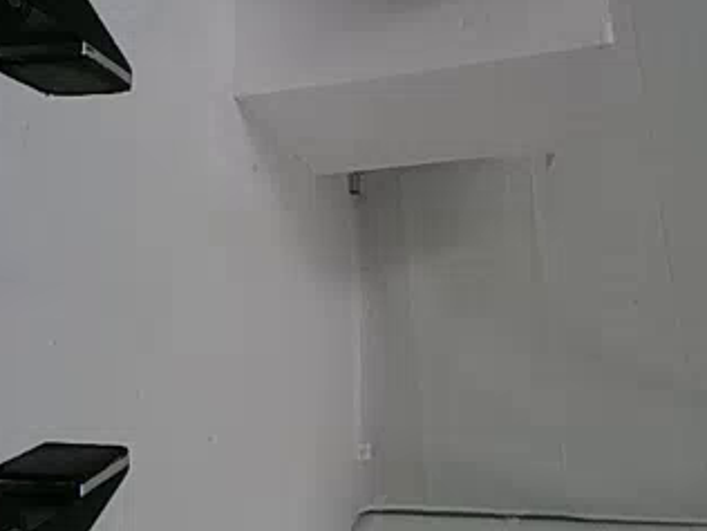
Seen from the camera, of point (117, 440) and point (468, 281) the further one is point (468, 281).
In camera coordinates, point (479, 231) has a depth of 100.0 cm.
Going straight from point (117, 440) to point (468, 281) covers 77.5 cm.
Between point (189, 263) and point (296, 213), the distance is 29.7 cm.
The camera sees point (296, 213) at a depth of 71.2 cm.
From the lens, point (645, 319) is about 90.8 cm away.
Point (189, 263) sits 43.2 cm from the camera.
